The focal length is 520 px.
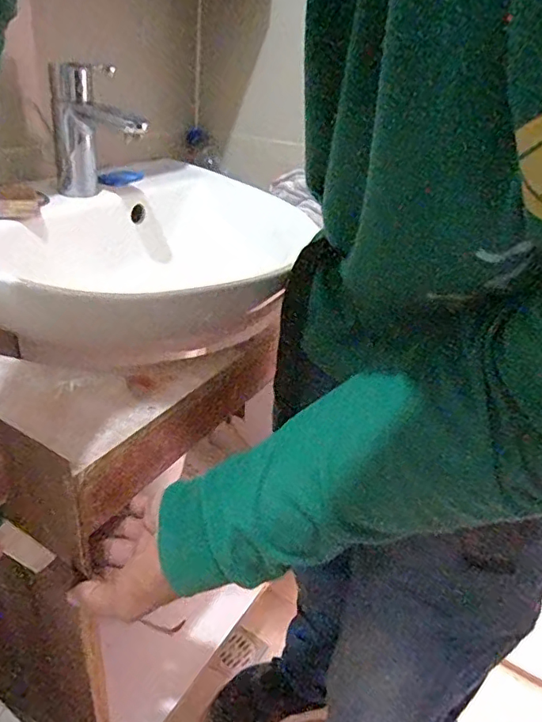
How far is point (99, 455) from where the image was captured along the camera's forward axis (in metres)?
0.400

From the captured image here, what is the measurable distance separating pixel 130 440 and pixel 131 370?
10.1cm

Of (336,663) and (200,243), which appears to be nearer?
(336,663)

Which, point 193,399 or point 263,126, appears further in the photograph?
point 263,126

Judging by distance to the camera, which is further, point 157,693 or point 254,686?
point 254,686

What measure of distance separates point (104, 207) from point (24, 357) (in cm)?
30.4

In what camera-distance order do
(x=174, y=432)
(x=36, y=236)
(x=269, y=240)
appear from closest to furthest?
(x=174, y=432) < (x=36, y=236) < (x=269, y=240)

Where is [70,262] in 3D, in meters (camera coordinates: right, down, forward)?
(-0.264, -0.130, 0.671)

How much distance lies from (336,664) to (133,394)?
0.324m

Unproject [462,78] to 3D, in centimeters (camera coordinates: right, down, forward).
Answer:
(10.2, -15.2, 29.3)

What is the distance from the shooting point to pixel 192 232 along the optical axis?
85.8cm

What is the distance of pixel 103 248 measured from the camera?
0.713m

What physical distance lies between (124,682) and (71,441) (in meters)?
0.512

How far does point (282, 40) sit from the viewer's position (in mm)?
851

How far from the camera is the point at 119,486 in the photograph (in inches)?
16.99

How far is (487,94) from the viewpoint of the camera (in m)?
0.291

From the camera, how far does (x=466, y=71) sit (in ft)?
0.955

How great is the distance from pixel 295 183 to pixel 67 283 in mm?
416

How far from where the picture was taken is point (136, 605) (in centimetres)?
37.2

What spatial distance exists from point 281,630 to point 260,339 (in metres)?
0.774

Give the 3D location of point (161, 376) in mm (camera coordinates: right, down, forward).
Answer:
(-108, 15, 503)

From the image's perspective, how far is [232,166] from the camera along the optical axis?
91.9 cm

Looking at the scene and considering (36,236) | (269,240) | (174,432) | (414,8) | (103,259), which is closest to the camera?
(414,8)
